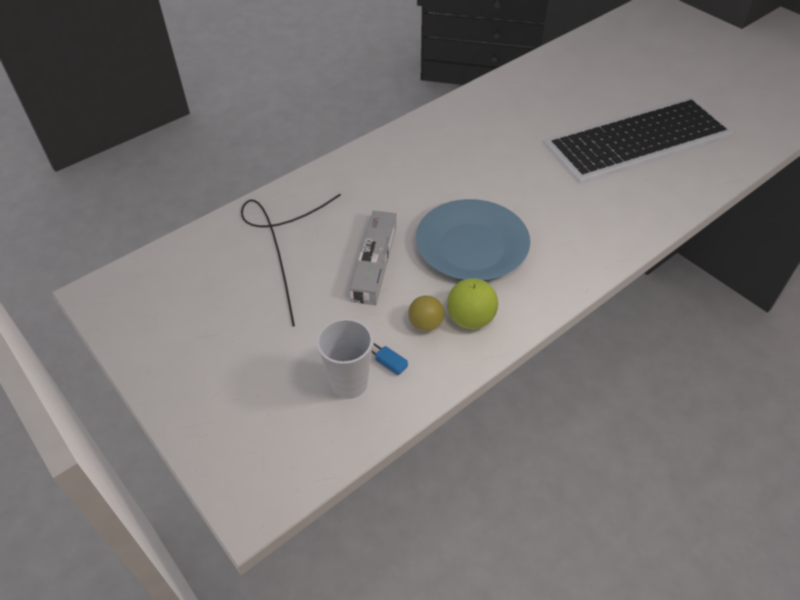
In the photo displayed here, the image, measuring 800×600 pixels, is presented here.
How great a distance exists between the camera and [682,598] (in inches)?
67.56

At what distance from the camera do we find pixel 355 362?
96.9 centimetres

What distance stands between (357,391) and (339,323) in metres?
0.10

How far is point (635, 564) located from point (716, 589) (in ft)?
0.63

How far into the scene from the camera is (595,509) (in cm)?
186.0

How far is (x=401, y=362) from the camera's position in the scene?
107.1 centimetres

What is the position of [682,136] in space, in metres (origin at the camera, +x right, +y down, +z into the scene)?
(0.560, -0.325, 1.422)

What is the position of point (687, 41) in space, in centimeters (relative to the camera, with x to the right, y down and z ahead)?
(67.2, -60.2, 167.2)

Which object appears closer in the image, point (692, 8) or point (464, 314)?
point (464, 314)

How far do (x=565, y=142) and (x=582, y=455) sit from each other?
934 millimetres

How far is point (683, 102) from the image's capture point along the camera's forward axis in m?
1.49

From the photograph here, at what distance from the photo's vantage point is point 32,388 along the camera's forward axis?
2.008 ft

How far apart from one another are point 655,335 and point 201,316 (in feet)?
5.06

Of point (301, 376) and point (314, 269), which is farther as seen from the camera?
point (314, 269)

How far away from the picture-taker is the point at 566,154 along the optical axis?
138.4 cm

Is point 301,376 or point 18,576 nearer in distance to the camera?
point 301,376

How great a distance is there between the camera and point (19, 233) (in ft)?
8.31

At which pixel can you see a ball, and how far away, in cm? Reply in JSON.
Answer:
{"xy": [426, 313], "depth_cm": 108.9}
